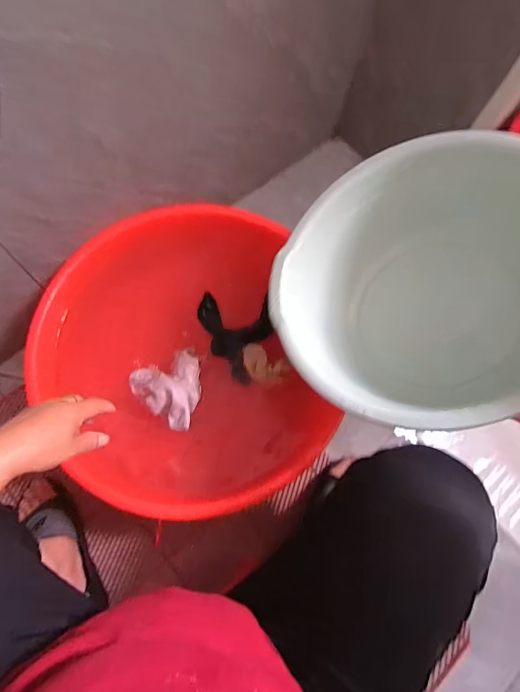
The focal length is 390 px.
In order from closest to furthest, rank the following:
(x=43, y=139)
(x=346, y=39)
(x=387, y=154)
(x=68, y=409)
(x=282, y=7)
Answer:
(x=68, y=409) < (x=43, y=139) < (x=387, y=154) < (x=282, y=7) < (x=346, y=39)

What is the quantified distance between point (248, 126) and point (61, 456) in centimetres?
67.2

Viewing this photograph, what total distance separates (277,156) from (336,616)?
2.899 ft

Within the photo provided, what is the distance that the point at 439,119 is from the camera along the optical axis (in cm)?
79.7

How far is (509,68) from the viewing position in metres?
0.650

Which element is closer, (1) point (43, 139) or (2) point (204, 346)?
(1) point (43, 139)

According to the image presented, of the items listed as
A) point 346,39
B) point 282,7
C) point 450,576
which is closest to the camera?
point 450,576

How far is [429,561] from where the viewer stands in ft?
1.250

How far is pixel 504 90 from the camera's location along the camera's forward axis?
674mm

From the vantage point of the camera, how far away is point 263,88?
27.32 inches

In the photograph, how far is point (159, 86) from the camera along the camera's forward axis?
562mm

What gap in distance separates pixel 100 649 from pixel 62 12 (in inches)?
24.39

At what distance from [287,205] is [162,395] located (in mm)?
646

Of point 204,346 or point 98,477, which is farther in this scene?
point 204,346

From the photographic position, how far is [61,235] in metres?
0.626

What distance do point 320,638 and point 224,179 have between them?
0.779 m

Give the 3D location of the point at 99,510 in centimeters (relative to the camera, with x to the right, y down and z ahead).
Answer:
(-29.1, 29.6, 70.9)

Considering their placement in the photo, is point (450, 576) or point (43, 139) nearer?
point (450, 576)

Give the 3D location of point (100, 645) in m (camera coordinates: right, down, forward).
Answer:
(-0.132, 0.246, 0.329)

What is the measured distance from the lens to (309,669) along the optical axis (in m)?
0.389

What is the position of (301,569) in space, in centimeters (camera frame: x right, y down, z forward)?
(4.4, 24.1, 43.4)

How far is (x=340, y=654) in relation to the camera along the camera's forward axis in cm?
38.8

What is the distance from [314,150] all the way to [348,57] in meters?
0.216
